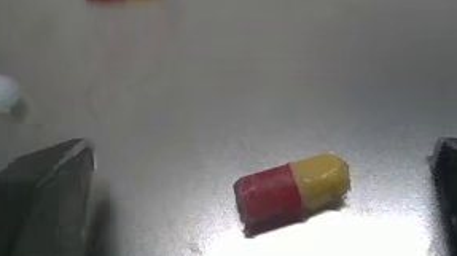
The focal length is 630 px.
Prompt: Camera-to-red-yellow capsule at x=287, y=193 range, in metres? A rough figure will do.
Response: 0.10m

